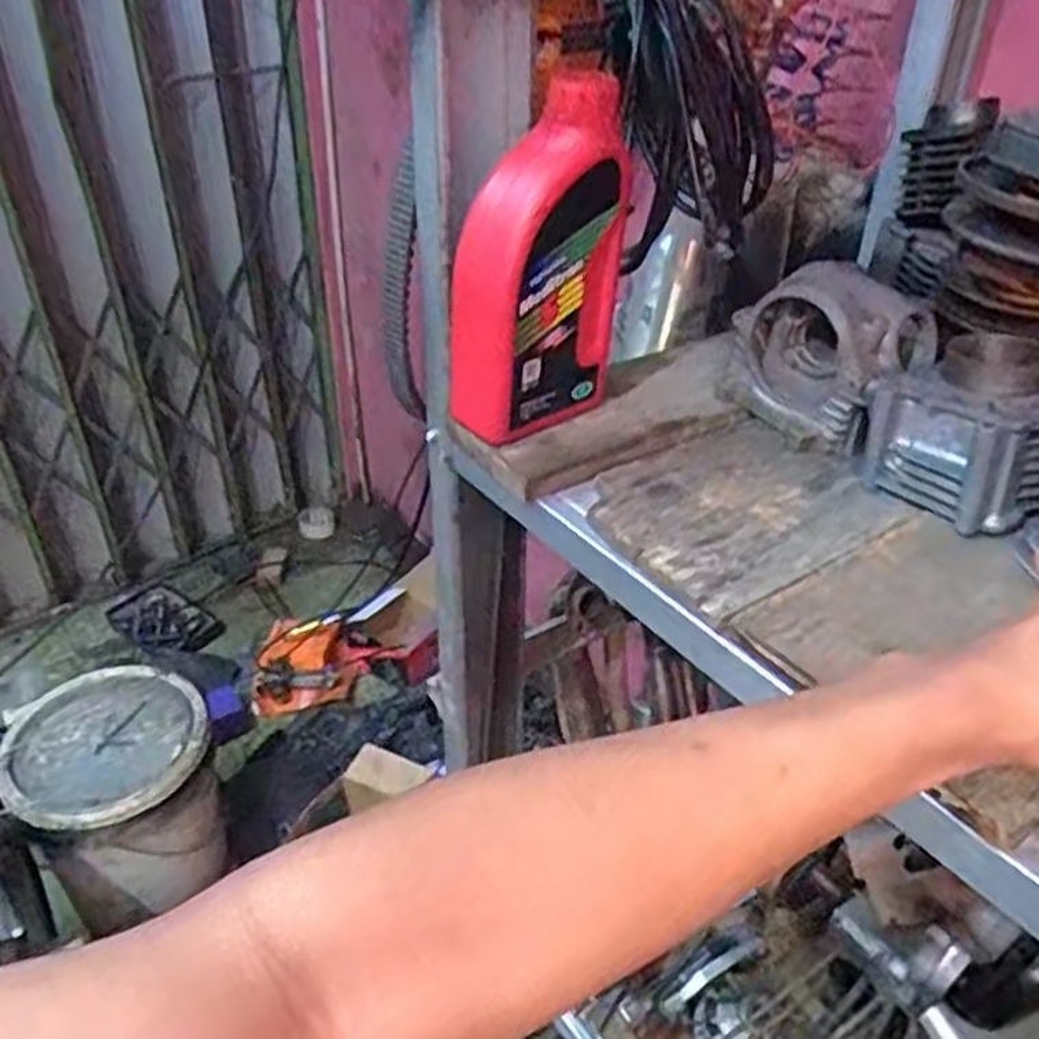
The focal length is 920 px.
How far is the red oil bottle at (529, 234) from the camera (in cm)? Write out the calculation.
Edge pixels: (564, 69), (517, 441)
Actual size ≈ 24.7 cm
Size in pixels = √((564 - 517)² + (441 - 69)²) = 375 px
Distance = focal length · actual size / size in pixels = 920 · 24.7 / 375 = 60.6 cm
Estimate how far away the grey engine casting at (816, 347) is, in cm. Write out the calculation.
Edge pixels: (788, 275), (928, 368)
Actual size ≈ 12.0 cm
Size in pixels = √((928 - 788)² + (368 - 275)²) = 168 px
Distance = focal length · actual size / size in pixels = 920 · 12.0 / 168 = 65.7 cm
